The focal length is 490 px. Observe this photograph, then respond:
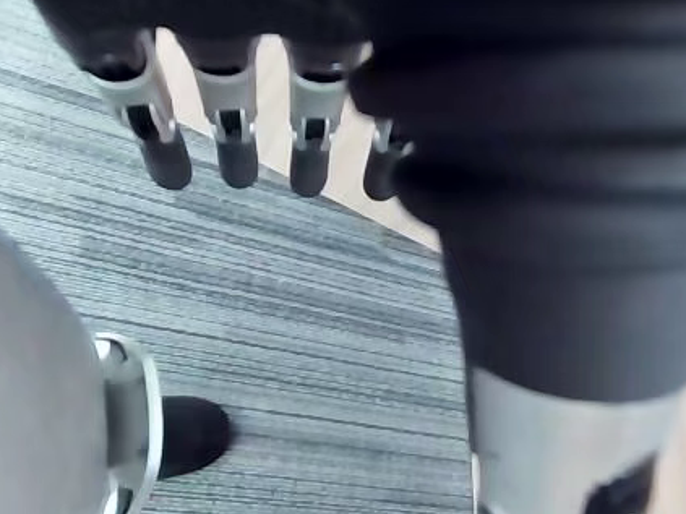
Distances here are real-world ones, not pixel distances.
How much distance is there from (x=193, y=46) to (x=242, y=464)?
0.403 meters

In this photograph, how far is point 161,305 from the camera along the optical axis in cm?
44.4

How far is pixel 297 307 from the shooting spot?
1.633 ft

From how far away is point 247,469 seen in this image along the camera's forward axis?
0.424m

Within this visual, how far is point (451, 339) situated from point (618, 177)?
1.756 feet

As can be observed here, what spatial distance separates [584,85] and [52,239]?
47.6 cm

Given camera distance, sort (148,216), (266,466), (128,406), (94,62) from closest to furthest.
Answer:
1. (94,62)
2. (128,406)
3. (266,466)
4. (148,216)

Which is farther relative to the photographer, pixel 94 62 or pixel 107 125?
pixel 107 125

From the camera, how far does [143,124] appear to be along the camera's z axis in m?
0.137

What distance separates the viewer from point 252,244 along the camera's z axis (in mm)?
502

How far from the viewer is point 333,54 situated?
0.091 meters

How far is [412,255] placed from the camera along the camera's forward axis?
1.901 ft

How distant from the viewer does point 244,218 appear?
1.668 feet

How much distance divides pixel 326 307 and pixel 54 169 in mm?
294

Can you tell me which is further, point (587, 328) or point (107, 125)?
point (107, 125)

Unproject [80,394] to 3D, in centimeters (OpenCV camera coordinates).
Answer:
(-6.0, 3.1, 10.7)

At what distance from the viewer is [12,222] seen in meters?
0.418

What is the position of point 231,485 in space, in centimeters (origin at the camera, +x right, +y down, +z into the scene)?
(-9.8, 20.0, 41.4)

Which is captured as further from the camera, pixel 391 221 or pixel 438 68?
pixel 391 221

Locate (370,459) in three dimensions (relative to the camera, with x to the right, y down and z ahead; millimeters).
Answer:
(26, 198, 473)

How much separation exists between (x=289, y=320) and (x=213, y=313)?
7.7 centimetres

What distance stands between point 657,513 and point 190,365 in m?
0.492

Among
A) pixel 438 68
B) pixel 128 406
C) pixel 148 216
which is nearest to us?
pixel 438 68
